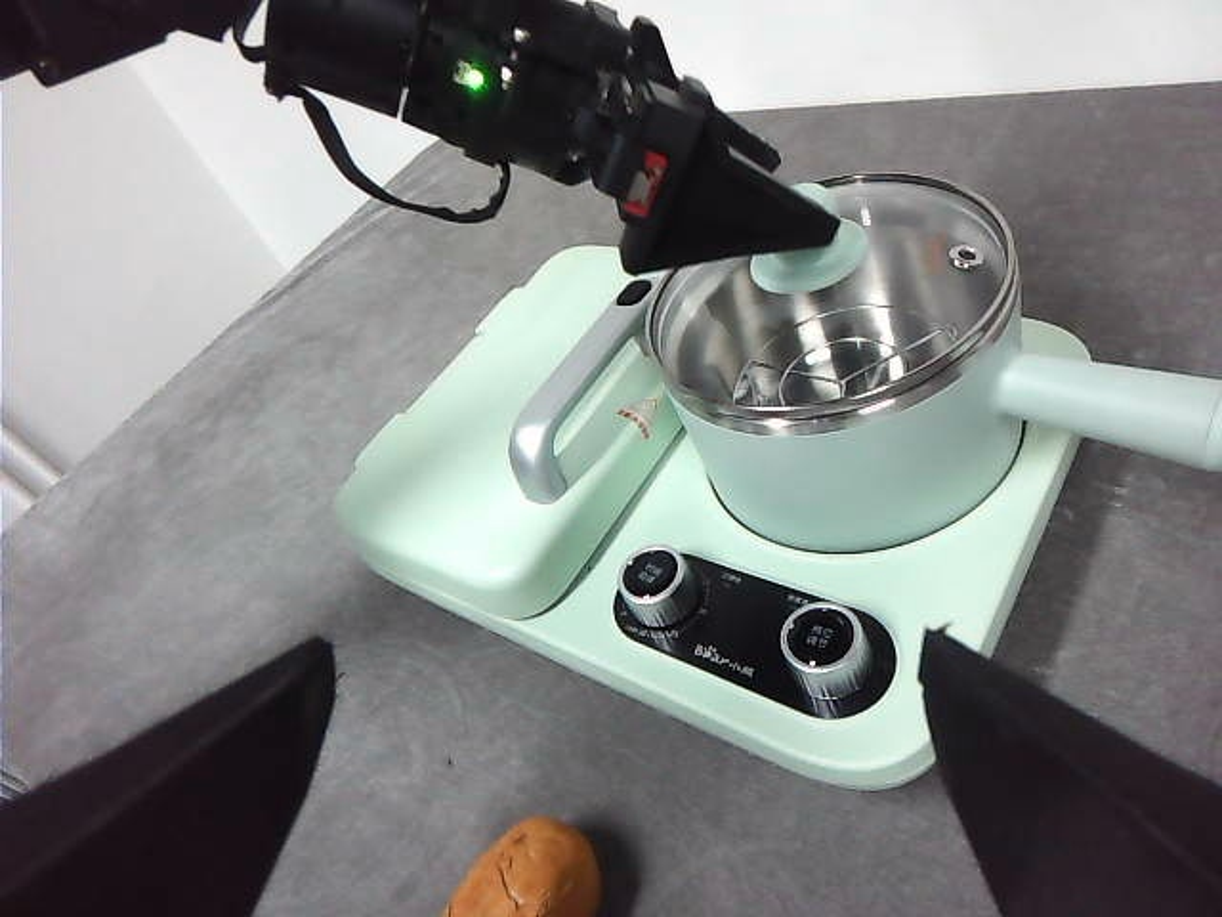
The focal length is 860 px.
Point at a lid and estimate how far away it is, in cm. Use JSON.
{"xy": [745, 363], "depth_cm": 41.2}
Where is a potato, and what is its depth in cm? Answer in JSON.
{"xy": [541, 870], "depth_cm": 35.1}
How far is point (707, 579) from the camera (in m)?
0.40
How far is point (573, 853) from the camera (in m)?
0.36
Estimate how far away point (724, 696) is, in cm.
36.1
